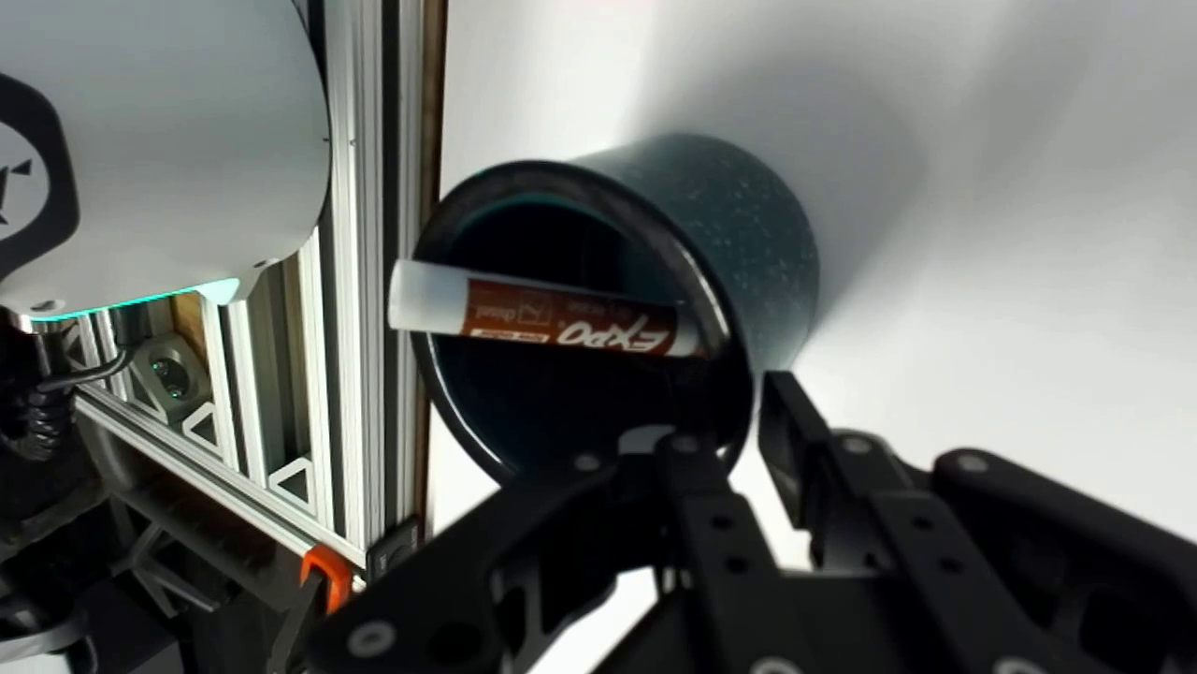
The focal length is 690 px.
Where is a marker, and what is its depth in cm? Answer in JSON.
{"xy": [548, 304], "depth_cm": 18.9}
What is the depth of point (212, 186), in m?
0.236
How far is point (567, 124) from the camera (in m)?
0.255
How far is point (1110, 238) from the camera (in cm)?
18.8
